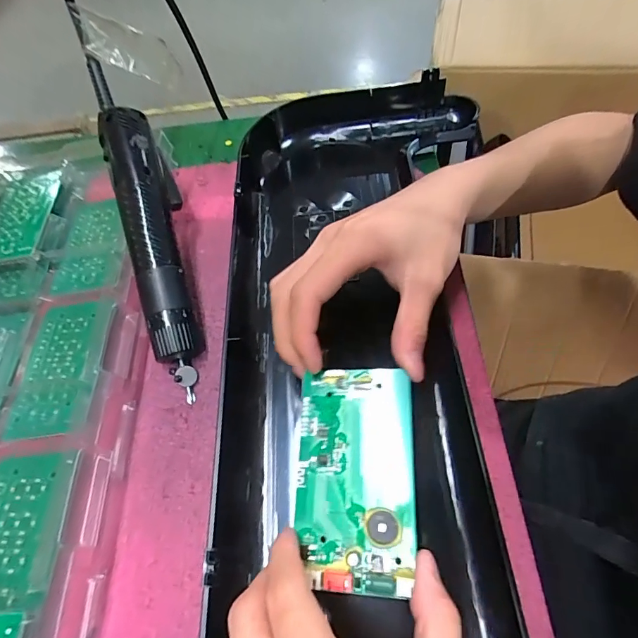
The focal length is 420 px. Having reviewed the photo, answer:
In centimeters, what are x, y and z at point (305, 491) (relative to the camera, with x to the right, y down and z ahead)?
(-0.7, 9.0, 21.6)

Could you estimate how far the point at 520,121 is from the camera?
92.5 centimetres

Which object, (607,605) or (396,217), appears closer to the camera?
(396,217)

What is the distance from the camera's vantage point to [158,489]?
25.7cm

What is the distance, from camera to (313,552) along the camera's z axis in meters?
0.202

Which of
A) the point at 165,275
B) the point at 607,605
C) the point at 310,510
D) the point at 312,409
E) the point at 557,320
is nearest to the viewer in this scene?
the point at 310,510

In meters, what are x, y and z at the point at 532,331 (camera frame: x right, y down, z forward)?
(0.328, 0.019, 0.641)

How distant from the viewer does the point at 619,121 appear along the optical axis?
32.3 centimetres

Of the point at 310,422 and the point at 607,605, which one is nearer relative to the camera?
the point at 310,422

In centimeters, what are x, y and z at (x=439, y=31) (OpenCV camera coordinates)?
(27.9, -66.9, 96.8)

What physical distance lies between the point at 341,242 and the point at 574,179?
23.0 centimetres

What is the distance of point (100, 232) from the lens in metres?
0.365

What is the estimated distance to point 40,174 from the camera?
0.397m

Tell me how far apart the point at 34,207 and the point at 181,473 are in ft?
0.922

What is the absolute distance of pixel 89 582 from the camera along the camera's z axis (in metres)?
0.230

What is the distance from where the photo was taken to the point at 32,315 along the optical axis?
33.0cm

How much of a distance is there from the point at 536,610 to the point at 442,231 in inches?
7.93

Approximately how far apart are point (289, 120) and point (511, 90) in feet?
2.390

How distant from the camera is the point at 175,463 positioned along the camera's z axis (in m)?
0.265

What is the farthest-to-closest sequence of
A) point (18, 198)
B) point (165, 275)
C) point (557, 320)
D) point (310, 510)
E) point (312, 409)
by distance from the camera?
point (557, 320), point (18, 198), point (165, 275), point (312, 409), point (310, 510)

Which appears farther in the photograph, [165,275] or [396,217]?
[165,275]

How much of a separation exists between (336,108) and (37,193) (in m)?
0.286

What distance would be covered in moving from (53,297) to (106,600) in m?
0.224
